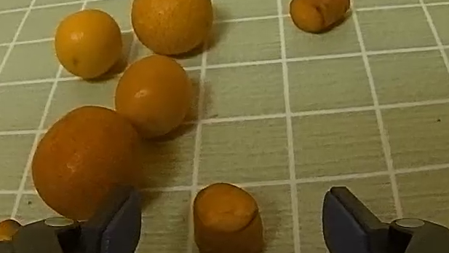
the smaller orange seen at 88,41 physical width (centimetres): 3.3
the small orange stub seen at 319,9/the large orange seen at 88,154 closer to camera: large orange
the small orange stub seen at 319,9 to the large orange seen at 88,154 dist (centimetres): 13.1
